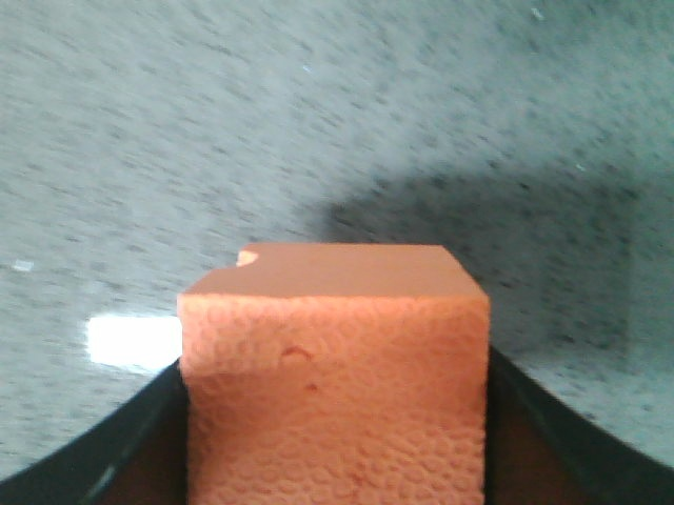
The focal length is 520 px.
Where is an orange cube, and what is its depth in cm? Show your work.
Location: (333, 362)
Opposite edges: (182, 374), (486, 374)
Size in the image = 486 − 182 = 304 px
Actual size ≈ 5.6 cm
Depth = focal length × actual size ÷ size in the image = 520 × 5.6 ÷ 304 = 9.6 cm
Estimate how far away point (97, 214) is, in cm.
19.8
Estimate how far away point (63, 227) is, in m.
0.200
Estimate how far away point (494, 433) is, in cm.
9.3
